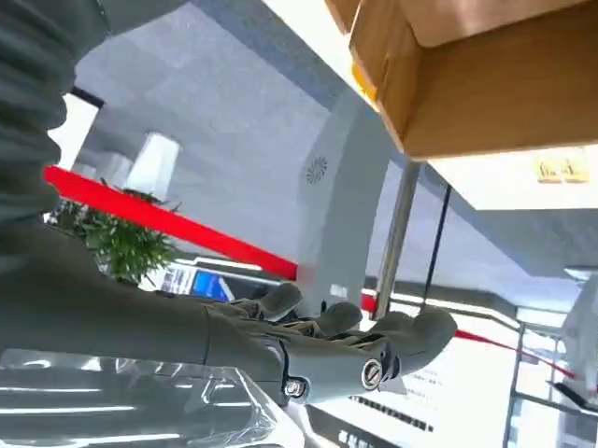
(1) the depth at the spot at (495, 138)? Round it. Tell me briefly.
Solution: Approximately 15 cm.
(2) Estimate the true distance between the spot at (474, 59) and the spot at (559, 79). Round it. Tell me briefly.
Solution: Somewhere around 4 cm.
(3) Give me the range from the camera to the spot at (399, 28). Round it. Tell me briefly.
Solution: About 19 cm.
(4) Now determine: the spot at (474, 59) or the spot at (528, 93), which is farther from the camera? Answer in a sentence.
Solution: It's the spot at (474, 59).
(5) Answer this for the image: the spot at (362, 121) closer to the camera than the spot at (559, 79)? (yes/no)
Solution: no
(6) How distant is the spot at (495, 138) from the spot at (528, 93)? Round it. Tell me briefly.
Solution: Straight line: 2 cm.
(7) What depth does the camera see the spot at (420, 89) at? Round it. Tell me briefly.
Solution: Estimated at 19 cm.
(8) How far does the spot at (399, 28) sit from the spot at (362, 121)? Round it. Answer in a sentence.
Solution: It comes to 112 cm.
